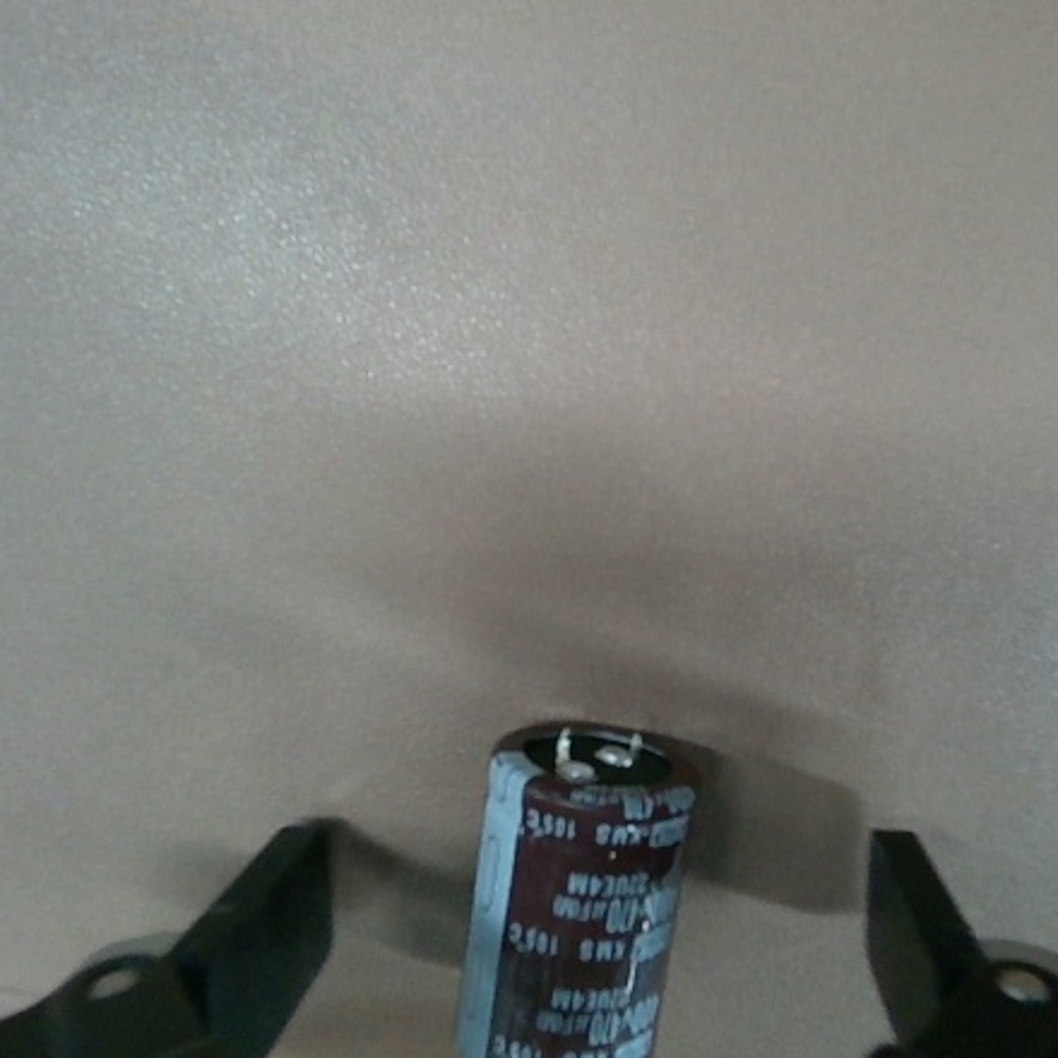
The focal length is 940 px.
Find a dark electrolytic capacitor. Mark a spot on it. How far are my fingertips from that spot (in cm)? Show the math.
Where the fingertips would meet: at (598, 882), depth: about 16.4 cm
Dark electrolytic capacitor: at (587, 813), depth: about 12.1 cm
Forward = object depth - fingertip depth = 12.1 - 16.4 = -4.3 cm
Right of the fingertips: about 0.1 cm
Down from the fingertips: about -2.5 cm
Straight-line distance = sqrt(forward^2 + right^2 + down^2) = sqrt((-4.3)^2 + 0.1^2 + (-2.5)^2) = 5.0 cm
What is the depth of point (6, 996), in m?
0.15
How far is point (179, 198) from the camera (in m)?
0.13
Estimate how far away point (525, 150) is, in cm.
13.6
